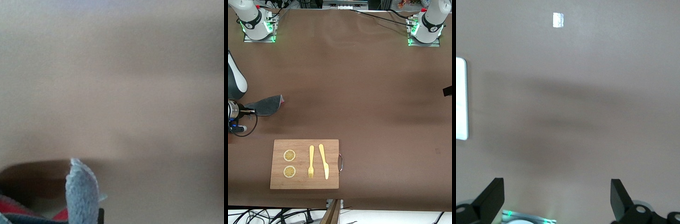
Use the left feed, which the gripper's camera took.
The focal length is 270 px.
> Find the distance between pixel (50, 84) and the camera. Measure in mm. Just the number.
181
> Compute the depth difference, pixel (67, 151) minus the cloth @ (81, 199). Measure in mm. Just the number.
77
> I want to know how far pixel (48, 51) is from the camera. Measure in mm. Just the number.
173
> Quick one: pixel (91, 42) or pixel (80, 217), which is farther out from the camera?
pixel (91, 42)
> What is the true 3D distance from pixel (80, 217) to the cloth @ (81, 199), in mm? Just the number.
8
